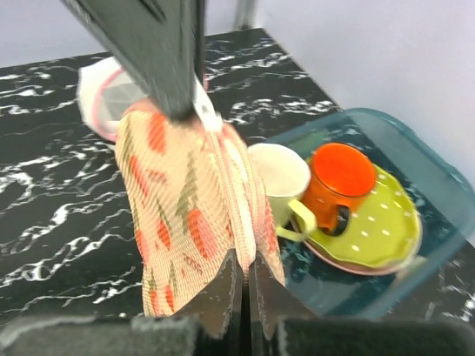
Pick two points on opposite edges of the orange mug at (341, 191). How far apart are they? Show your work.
Actual size ≈ 7.3 cm
Edge pixels: (310, 170), (360, 204)
Size in the image = √((360 − 310)² + (204 − 170)²) = 60 px
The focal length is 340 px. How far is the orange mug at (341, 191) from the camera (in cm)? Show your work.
Distance = focal length × actual size / size in the image = 340 × 7.3 / 60 = 41.4 cm
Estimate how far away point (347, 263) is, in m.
0.448
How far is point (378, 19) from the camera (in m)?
0.534
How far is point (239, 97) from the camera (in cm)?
62.7
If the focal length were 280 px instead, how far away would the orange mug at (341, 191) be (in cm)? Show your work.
Distance = focal length × actual size / size in the image = 280 × 7.3 / 60 = 34.1 cm
